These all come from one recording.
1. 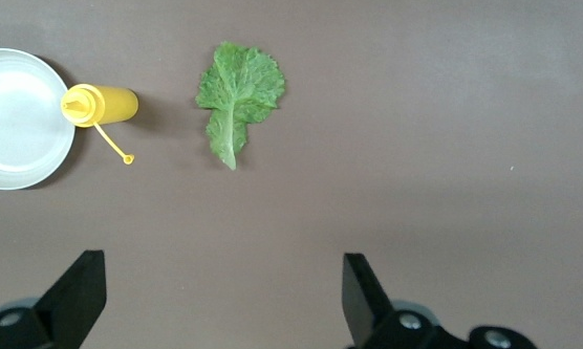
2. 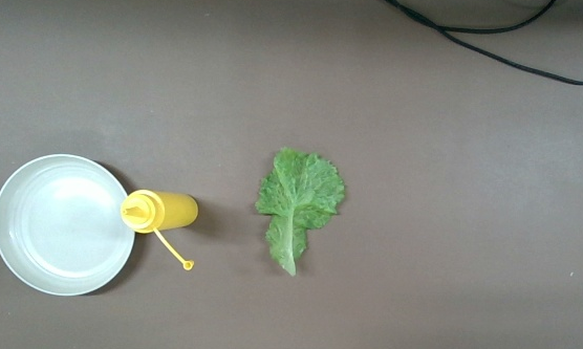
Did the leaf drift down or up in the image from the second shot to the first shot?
up
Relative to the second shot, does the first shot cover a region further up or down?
down
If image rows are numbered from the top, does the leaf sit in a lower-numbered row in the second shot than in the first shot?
no
